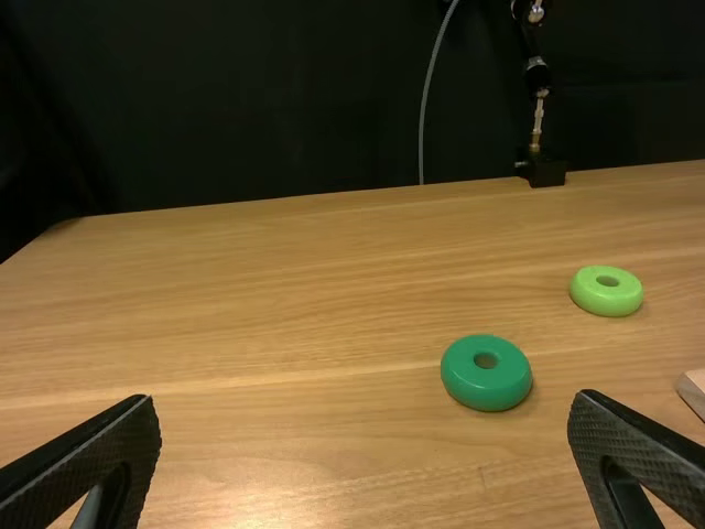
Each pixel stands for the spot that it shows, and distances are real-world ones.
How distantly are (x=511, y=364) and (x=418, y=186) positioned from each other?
374 millimetres

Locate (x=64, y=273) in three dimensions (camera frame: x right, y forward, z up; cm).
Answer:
(-32.2, 47.1, -1.3)

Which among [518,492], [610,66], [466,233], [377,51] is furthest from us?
[610,66]

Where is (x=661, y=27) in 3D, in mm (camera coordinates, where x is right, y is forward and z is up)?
(449, 628, 347)

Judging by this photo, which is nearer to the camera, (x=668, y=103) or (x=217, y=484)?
(x=217, y=484)

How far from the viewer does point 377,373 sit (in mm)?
306

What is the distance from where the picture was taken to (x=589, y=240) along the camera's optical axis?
441mm

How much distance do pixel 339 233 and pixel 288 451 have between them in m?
0.288

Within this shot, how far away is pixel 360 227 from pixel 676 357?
32.6 centimetres

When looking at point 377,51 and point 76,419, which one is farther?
point 377,51

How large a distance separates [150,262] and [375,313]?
10.73 inches

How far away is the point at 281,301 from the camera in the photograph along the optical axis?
0.393m

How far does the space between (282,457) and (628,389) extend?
0.222 metres

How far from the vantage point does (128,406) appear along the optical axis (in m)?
0.075

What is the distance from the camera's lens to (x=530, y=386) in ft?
0.886

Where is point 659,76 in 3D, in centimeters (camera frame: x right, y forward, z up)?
(47.0, 66.1, 28.8)

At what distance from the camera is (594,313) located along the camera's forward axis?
341mm

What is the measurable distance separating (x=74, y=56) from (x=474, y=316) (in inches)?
24.81

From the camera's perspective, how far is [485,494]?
0.224 meters

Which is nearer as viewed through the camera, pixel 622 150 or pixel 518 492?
pixel 518 492

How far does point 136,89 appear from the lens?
2.012 ft

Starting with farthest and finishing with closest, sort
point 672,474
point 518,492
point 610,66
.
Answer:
point 610,66 → point 518,492 → point 672,474

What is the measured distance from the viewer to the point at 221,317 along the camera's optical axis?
14.89 inches
